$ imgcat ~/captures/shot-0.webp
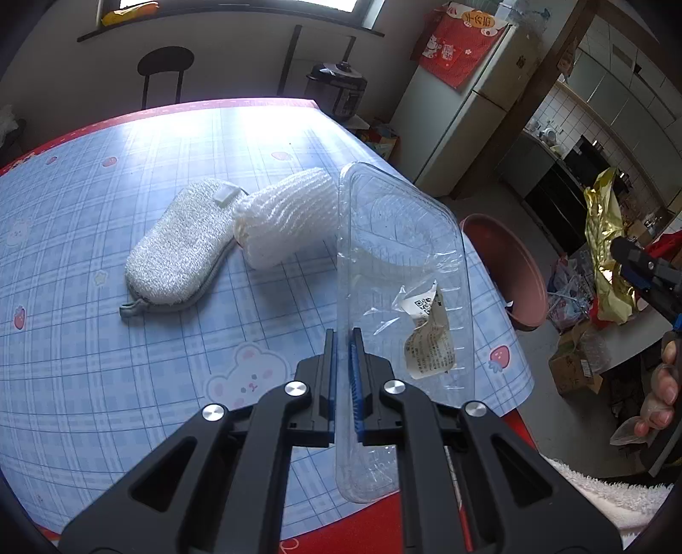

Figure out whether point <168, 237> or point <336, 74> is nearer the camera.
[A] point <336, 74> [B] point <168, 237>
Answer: [B]
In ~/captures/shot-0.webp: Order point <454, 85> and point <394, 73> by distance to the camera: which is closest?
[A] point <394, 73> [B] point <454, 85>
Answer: [B]
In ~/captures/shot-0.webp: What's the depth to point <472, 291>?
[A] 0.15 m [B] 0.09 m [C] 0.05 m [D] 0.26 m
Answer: [D]
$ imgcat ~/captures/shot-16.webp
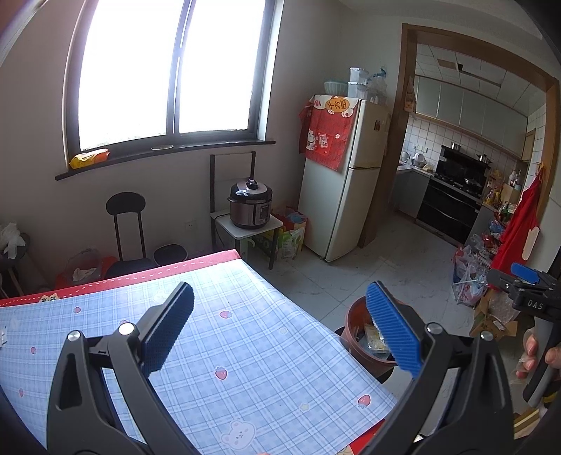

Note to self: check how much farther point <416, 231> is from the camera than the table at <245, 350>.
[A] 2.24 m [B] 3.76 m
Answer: [A]
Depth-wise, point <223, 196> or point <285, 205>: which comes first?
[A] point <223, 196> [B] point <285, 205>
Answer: [A]
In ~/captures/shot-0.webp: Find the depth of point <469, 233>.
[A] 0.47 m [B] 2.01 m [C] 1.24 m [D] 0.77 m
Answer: [A]
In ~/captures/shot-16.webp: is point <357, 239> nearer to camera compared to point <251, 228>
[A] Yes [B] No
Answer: [B]
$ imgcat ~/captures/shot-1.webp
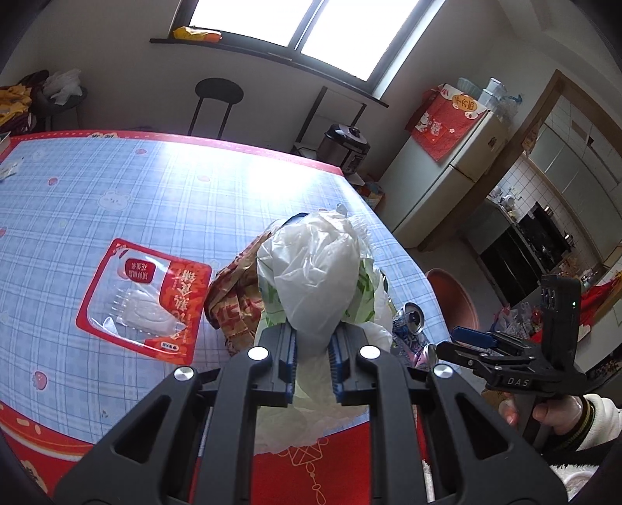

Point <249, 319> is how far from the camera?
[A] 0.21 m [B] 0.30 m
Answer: [A]
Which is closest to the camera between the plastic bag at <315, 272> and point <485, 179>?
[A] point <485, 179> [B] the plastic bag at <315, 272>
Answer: [B]
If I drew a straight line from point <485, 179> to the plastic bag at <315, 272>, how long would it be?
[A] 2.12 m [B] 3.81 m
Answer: [A]
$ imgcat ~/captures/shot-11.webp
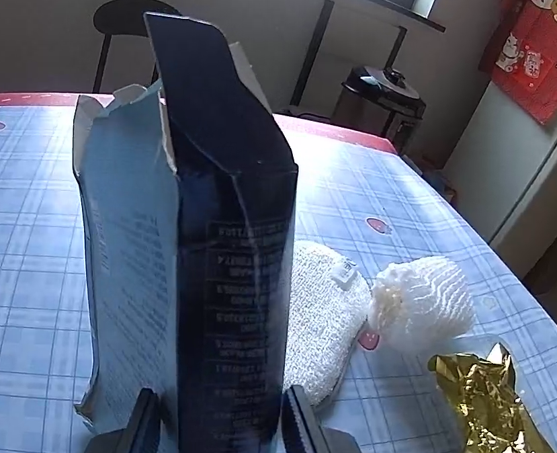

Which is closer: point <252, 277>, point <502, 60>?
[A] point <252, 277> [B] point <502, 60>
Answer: [A]
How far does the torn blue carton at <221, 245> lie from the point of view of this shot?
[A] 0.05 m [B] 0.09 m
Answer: [B]
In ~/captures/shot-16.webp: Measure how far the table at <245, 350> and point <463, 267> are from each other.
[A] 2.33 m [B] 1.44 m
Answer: [A]
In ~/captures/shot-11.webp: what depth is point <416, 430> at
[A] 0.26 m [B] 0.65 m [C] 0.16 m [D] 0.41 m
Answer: [A]
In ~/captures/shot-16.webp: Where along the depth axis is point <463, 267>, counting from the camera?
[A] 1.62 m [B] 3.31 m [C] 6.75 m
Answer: [A]
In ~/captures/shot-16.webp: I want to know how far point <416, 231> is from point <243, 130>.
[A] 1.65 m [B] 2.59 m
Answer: [B]
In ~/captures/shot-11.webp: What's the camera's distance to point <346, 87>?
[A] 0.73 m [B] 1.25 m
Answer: [B]
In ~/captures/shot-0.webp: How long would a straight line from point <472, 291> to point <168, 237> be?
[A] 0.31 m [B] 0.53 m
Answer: [A]
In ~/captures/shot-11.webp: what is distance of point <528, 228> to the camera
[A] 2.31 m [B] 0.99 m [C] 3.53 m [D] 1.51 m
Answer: [D]
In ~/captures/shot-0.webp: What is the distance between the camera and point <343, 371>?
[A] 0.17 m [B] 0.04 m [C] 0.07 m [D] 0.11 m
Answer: [D]
